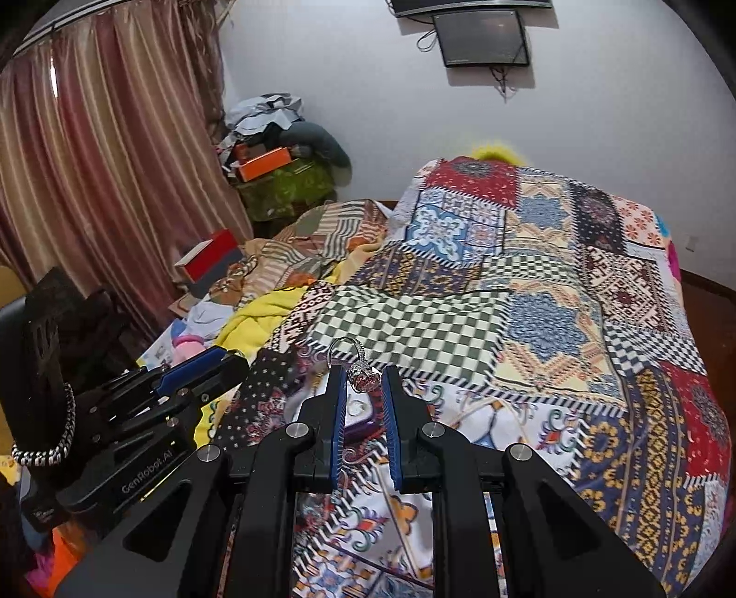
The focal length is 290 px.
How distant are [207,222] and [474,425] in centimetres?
181.2

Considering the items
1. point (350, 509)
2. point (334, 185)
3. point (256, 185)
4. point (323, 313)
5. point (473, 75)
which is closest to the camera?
point (350, 509)

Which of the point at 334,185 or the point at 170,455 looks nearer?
the point at 170,455

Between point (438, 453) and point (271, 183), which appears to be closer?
point (438, 453)

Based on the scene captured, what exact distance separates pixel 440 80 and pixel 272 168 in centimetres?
96.8

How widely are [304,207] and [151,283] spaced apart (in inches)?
39.74

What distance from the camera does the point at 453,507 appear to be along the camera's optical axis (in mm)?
48

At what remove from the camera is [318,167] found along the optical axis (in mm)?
1588

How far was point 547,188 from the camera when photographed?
0.579 m

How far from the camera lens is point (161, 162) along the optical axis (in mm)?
1236

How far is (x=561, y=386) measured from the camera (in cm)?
24.1

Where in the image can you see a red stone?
(360, 375)

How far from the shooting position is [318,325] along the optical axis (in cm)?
39.2

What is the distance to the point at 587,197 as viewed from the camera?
1.732 feet

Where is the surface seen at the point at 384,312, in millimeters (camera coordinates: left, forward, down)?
(-23, 388, 18)

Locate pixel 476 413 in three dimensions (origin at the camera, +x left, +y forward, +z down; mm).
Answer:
(-106, 248, 110)

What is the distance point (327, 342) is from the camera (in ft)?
1.236

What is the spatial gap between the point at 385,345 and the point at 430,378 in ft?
0.258
